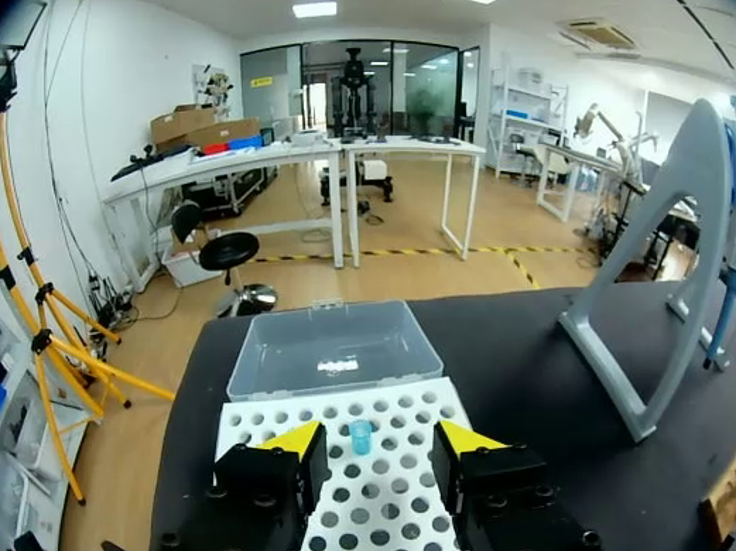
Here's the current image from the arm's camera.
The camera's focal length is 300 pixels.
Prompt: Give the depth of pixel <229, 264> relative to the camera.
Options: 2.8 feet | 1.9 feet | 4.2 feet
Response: 4.2 feet

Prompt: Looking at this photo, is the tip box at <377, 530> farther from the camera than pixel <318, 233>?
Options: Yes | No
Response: No

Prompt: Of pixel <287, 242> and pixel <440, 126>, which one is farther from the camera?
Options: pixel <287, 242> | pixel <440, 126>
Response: pixel <440, 126>

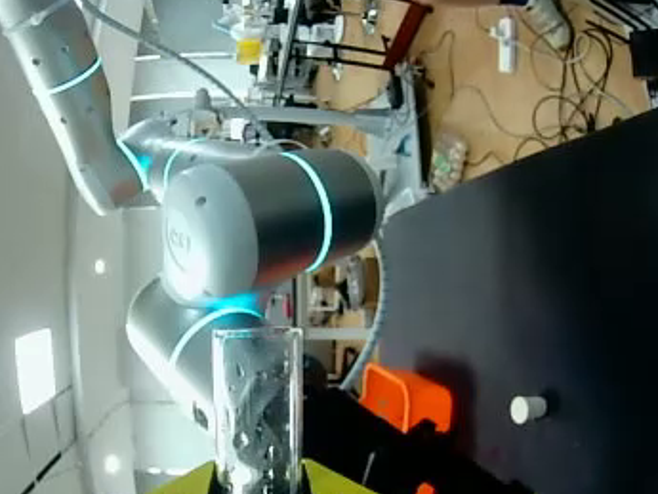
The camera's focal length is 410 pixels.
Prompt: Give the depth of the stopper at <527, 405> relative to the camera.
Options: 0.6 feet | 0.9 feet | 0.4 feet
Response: 0.9 feet

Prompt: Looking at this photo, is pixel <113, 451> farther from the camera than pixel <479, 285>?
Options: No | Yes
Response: Yes

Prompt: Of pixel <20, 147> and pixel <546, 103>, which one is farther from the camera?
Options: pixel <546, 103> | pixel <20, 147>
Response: pixel <20, 147>

